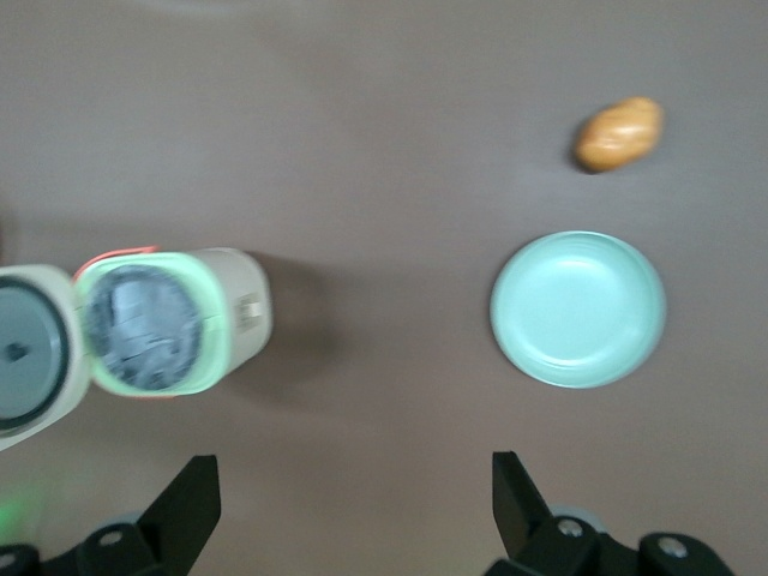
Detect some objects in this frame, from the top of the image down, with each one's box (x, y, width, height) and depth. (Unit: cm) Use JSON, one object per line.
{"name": "brown potato", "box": [574, 97, 90, 75], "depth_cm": 50.8}
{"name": "turquoise plate", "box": [491, 232, 175, 157], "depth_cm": 58.3}
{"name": "white green container", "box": [0, 248, 272, 202], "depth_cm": 48.1}

